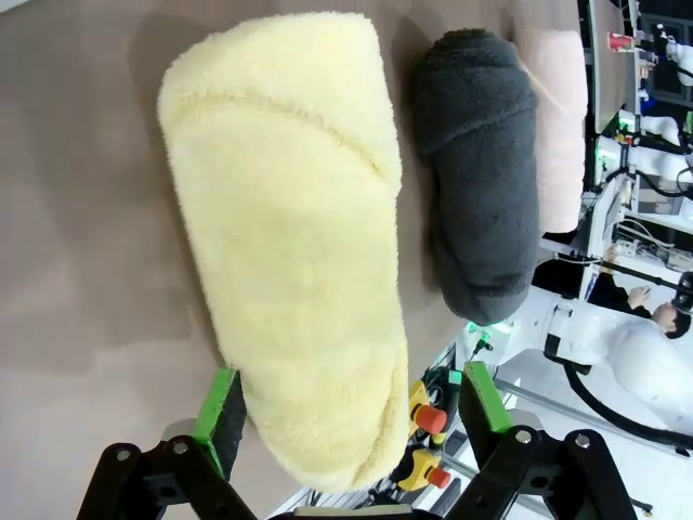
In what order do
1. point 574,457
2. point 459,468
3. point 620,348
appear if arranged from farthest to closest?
point 459,468, point 620,348, point 574,457

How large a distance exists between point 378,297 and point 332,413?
0.174 ft

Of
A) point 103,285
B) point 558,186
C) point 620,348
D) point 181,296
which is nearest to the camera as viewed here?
point 103,285

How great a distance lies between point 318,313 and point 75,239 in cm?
9.7

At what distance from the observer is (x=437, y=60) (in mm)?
203

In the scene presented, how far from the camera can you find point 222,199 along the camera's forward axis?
11.4 centimetres

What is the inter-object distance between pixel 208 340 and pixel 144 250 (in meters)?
0.06

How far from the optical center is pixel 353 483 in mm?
177

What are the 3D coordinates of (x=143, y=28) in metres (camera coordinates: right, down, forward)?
(-0.079, -0.093, 0.118)

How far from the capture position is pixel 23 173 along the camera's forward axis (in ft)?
0.34

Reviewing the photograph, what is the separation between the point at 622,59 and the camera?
64.22 inches

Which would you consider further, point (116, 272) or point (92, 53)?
point (116, 272)

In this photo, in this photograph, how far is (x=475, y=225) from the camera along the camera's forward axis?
0.24 meters

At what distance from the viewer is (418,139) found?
24.3cm

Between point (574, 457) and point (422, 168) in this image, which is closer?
point (574, 457)

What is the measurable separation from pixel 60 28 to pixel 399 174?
0.14m

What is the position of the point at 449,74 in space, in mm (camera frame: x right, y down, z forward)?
(60, -110, 200)

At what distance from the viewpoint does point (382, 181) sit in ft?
0.42

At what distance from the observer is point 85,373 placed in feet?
0.44

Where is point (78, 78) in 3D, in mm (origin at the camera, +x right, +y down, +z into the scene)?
(-97, -69, 107)

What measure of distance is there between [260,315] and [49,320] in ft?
0.28

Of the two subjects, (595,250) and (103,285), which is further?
(595,250)
